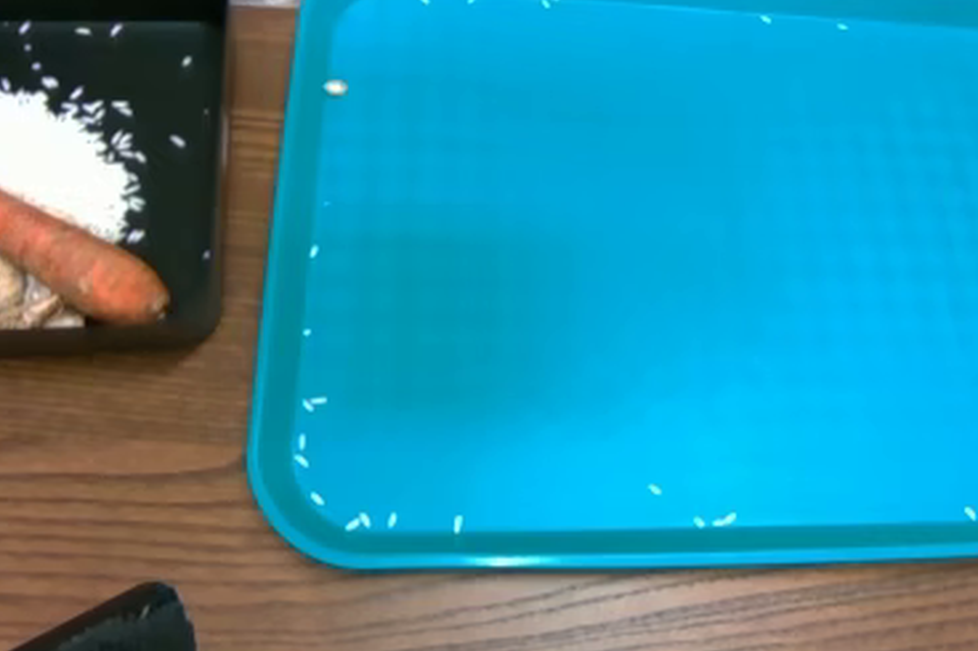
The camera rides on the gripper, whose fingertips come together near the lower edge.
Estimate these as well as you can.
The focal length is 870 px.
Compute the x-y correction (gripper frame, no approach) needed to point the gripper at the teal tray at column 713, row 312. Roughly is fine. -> 5 cm right, 9 cm down.
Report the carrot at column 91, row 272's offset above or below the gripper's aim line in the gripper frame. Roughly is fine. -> 5 cm down.
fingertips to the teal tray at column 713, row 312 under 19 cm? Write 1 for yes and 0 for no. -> 0
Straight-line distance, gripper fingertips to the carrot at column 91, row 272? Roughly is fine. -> About 31 cm.
